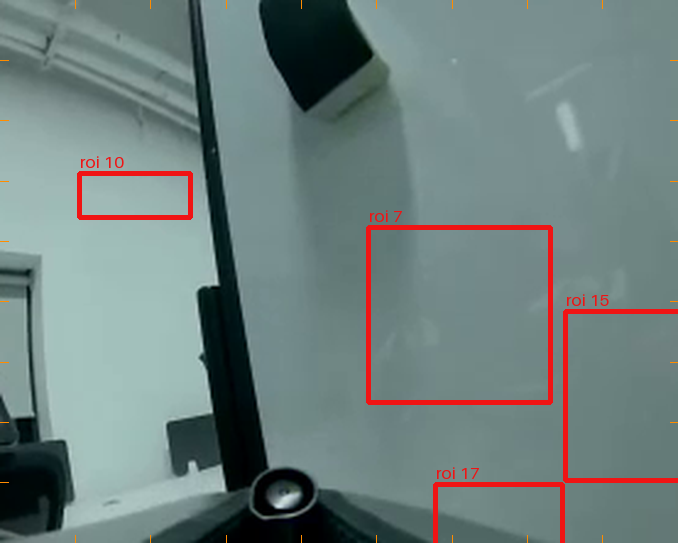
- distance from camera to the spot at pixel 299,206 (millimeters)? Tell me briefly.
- Approximately 231mm.
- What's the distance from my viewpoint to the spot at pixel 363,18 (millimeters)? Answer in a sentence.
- It's about 213mm away.
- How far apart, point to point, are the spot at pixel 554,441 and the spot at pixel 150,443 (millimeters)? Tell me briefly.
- Roughly 1770mm.
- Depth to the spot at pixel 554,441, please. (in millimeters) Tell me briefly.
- Looks like 133mm.
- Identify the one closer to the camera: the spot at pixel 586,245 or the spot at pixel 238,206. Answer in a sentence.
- The spot at pixel 586,245 is nearer.
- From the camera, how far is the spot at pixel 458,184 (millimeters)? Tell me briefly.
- 172mm.
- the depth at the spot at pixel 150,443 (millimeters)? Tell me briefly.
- Estimated at 1443mm.
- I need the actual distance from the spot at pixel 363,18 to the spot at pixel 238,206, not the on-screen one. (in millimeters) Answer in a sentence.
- The distance is about 154mm.
